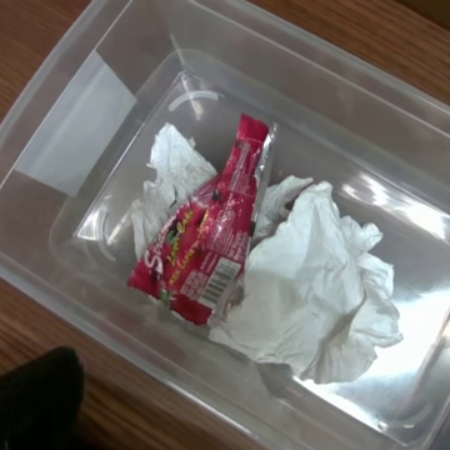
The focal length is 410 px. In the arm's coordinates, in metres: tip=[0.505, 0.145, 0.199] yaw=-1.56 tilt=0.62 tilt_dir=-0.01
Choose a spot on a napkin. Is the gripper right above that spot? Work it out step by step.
Napkin: at (313, 288)
Going straight down, the gripper lands at: (271, 322)
Offset right in the picture ≈ 0.026 m
Offset up in the picture ≈ 0.023 m
Picture right, in the arm's axes = (cos(yaw), sin(yaw)) = (cos(-1.56), sin(-1.56)) = (0.011, -1.000)
Picture up, in the arm's axes = (-sin(yaw), cos(yaw)) = (1.000, 0.011)
Move = offset right × picture right + offset up × picture up = 0.026 × (0.011, -1.000) + 0.023 × (1.000, 0.011) = (0.023, -0.026) m
Target = tip + move = (0.505, 0.145) + (0.023, -0.026) = (0.528, 0.119) m
Length of the move = √(0.023² + (-0.026)²) = 0.035 m
Lined up (within 0.02 m)? 0.035 ≥ 0.02, so no
